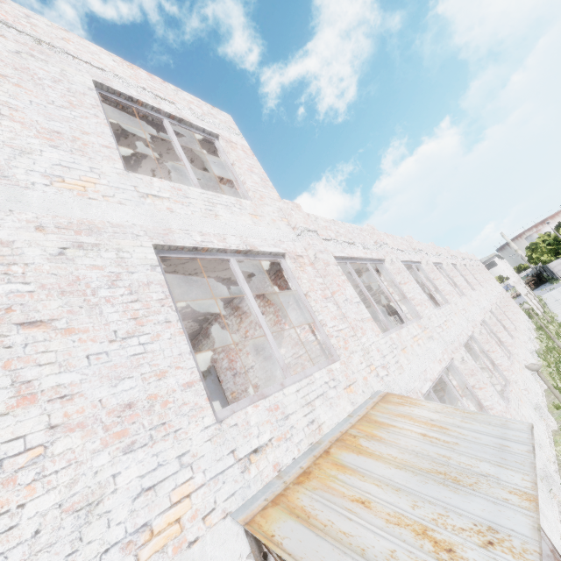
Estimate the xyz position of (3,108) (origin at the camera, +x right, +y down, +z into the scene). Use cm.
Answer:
(-319, -198, 322)

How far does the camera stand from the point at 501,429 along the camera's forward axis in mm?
3340

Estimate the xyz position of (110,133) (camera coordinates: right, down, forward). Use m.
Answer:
(-2.52, -2.18, 4.16)

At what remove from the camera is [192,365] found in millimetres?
2883

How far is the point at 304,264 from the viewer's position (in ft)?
18.4

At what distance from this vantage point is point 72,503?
71.5 inches

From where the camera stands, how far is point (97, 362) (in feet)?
7.75

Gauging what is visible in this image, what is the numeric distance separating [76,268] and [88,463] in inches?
66.6

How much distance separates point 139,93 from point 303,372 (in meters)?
5.94

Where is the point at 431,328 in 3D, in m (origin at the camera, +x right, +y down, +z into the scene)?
(4.46, 1.41, 8.28)

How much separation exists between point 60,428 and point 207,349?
6.05 meters

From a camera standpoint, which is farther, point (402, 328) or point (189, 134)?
point (402, 328)

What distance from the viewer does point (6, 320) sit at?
2.14 m

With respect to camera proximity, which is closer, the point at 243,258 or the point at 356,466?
the point at 356,466

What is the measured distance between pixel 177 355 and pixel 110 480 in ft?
3.57

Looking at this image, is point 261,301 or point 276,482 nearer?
point 276,482

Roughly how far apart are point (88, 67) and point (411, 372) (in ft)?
27.1

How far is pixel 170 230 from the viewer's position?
3.80 m

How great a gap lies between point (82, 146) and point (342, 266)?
7.10m

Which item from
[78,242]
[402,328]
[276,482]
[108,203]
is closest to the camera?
[276,482]

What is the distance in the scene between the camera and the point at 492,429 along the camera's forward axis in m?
3.37

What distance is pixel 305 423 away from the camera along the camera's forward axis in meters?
3.36

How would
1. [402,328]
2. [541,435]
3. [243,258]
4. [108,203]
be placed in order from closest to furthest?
[108,203] → [243,258] → [402,328] → [541,435]
